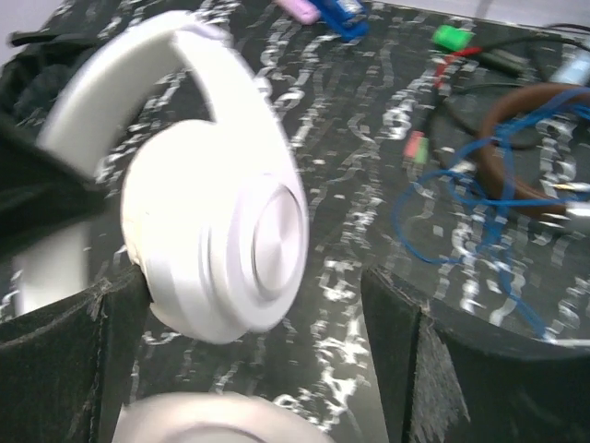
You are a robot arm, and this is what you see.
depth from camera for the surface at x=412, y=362 9.7 centimeters
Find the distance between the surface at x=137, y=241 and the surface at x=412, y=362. 9.5 centimeters
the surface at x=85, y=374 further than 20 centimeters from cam no
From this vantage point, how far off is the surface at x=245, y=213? 12.6 centimeters
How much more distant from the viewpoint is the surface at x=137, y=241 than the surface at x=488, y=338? 5.7 centimeters
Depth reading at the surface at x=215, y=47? 14.1 centimeters
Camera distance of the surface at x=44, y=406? 7.5 centimeters
